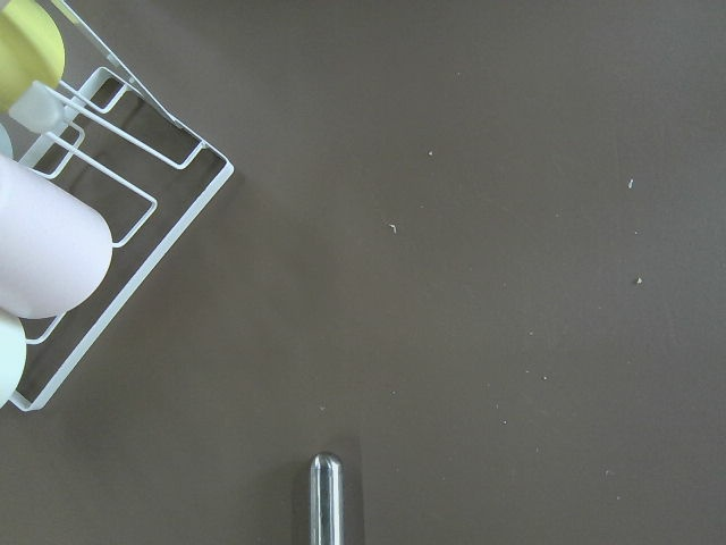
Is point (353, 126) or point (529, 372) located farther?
point (353, 126)

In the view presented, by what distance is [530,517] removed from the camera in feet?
1.157

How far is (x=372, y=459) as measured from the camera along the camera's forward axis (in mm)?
363

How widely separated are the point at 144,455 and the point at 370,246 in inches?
8.53

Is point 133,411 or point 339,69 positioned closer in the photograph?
point 133,411

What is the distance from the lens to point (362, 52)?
0.409 metres

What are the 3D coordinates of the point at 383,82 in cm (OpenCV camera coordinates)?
(1.6, -14.8, 40.4)

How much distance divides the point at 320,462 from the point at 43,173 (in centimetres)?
29.3

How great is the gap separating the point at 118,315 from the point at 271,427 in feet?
0.457

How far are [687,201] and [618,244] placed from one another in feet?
0.199

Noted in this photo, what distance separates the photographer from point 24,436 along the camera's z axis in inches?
14.73

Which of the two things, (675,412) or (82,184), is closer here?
(675,412)

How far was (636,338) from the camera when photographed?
0.368 meters

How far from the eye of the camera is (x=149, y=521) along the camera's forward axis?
14.25 inches

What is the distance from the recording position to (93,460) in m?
0.370

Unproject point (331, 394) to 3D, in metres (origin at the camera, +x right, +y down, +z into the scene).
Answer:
(-0.022, 0.083, 0.370)

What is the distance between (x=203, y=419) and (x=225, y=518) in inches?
2.68

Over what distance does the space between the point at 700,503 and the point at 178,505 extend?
0.352m

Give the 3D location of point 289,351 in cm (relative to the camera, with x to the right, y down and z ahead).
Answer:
(-5.3, 5.4, 37.6)

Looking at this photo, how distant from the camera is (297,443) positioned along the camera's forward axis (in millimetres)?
366

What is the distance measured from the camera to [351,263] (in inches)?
15.11
